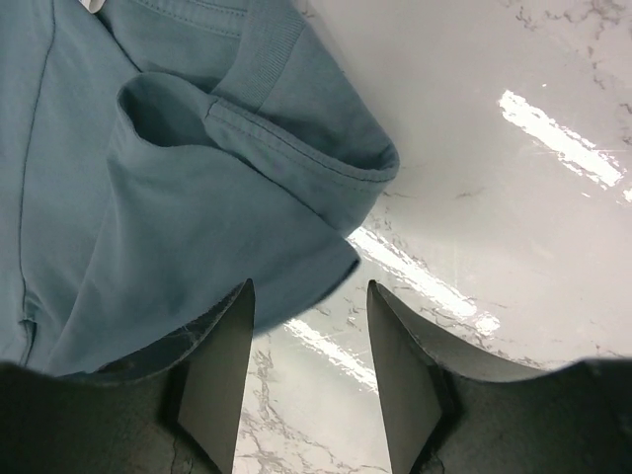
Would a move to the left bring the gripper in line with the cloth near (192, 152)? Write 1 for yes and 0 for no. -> 1
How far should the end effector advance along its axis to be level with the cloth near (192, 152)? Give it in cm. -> 6.3
